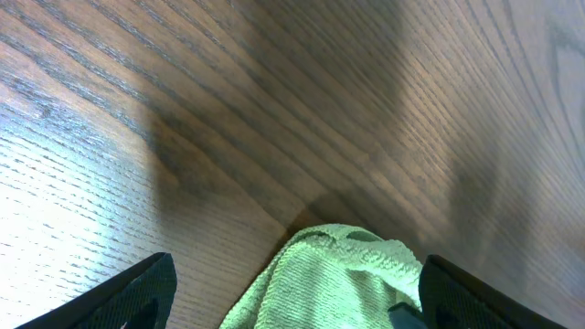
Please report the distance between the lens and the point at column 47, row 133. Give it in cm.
11.9cm
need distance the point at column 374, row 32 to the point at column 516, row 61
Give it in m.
0.144m
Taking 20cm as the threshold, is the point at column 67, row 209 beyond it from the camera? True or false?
False
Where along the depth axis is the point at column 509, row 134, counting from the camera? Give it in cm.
24.8cm
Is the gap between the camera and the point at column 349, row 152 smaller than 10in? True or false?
True
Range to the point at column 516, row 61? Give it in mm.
235mm
